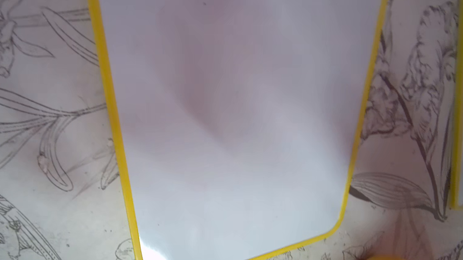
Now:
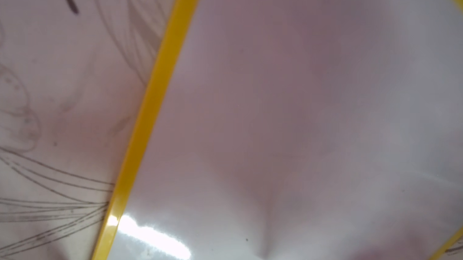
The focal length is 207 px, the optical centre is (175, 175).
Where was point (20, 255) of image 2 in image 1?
[79, 23]
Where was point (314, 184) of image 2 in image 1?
[284, 22]
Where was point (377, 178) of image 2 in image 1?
[323, 29]
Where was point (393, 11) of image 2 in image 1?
out of view
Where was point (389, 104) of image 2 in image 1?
out of view
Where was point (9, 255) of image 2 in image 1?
[71, 21]
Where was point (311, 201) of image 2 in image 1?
[283, 39]
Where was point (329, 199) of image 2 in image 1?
[294, 40]
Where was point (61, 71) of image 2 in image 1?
out of view
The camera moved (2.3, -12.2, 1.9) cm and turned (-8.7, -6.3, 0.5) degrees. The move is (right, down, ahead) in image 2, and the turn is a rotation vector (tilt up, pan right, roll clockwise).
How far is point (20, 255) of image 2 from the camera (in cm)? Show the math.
Same point in image 1: (79, 23)
Lens distortion: small, but non-square pixels can throw off triangulation
Depth: about 8.3 cm
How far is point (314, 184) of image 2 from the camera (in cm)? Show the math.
Same point in image 1: (284, 22)
Lens distortion: small, but non-square pixels can throw off triangulation
Depth: about 9.6 cm
